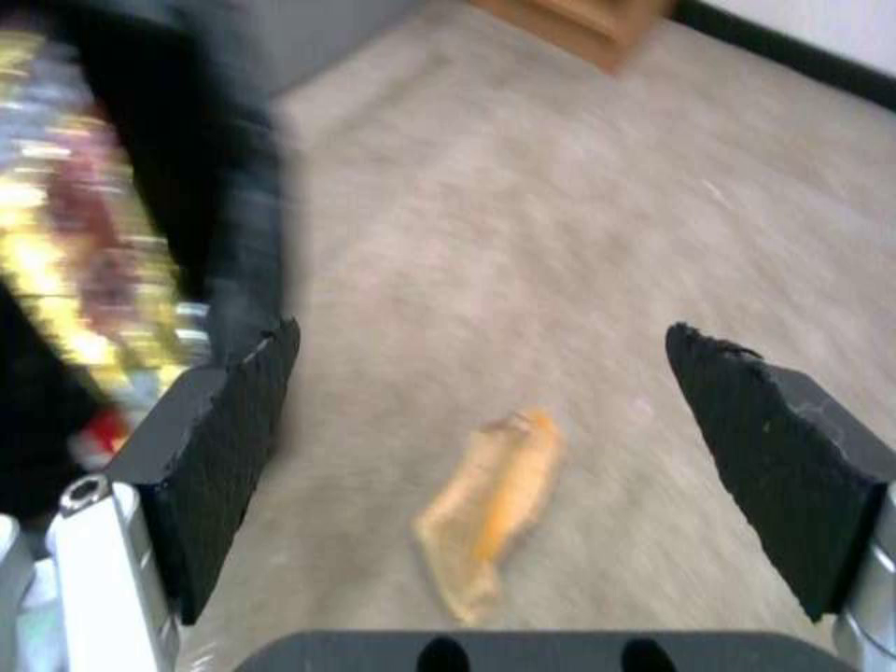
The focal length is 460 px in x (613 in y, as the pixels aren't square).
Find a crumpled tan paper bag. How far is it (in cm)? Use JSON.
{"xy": [489, 508], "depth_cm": 44.8}
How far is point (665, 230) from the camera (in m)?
0.709
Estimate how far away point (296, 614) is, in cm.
40.2
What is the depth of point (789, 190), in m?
0.787
